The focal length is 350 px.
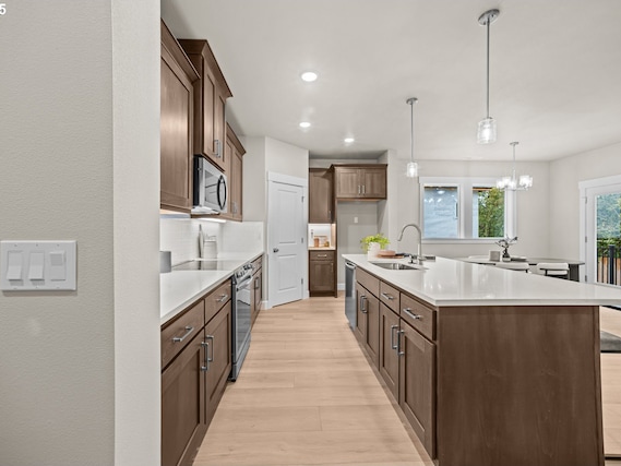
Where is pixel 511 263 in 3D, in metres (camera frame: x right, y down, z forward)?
(2.60, 0.39, 4.55)

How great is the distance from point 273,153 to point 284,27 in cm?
305

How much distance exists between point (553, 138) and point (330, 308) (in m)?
4.39

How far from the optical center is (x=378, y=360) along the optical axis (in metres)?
2.72

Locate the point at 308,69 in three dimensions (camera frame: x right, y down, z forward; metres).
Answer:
(-0.02, -1.49, 3.18)

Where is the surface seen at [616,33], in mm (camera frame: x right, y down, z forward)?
(2302, -1505, 2662)

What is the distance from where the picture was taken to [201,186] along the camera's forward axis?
8.24ft

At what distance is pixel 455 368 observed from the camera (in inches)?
63.2

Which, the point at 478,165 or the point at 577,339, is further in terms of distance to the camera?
the point at 478,165

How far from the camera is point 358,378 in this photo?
2.79m

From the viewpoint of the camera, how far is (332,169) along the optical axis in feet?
21.4

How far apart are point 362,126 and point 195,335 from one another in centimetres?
404

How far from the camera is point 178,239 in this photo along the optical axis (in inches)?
130

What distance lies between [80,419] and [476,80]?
3909mm

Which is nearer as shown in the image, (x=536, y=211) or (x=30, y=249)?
(x=30, y=249)

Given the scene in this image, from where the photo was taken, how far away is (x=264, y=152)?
5404 millimetres

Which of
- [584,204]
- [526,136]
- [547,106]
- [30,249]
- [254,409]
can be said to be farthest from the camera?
[584,204]

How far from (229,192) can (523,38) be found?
3.23m

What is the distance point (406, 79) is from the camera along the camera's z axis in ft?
11.2

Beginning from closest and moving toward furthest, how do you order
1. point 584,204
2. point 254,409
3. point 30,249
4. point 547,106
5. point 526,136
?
point 30,249
point 254,409
point 547,106
point 526,136
point 584,204

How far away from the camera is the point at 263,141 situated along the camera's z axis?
542 cm

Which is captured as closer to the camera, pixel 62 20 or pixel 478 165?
pixel 62 20

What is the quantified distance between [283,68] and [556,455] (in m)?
3.26
